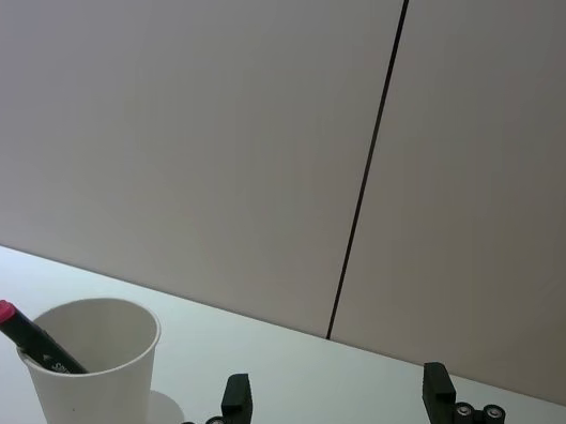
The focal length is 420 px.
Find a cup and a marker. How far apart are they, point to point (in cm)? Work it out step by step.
Cup: at (95, 411), depth ≈ 28.1 cm
Marker: at (35, 343), depth ≈ 26.6 cm
Gap in the image plane ≈ 5.8 cm
Depth gap = 28.1 - 26.6 = 1.5 cm
Distance = sqrt(gap in the image plane^2 + depth gap^2) = sqrt(5.8^2 + 1.5^2) = 6.0 cm
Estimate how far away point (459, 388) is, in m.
0.494
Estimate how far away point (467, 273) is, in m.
0.448
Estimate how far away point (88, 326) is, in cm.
32.9
